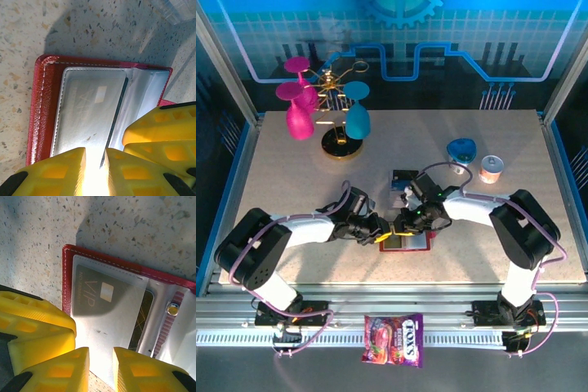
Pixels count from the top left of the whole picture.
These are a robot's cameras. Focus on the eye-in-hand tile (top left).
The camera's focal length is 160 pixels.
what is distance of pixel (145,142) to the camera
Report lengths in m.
0.096 metres

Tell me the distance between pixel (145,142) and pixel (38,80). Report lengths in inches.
2.7 inches

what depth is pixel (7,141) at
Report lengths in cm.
7.4 centimetres

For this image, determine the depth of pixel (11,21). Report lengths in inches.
2.2 inches

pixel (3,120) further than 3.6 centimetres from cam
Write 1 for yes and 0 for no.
1

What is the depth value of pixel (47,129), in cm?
8.1 centimetres

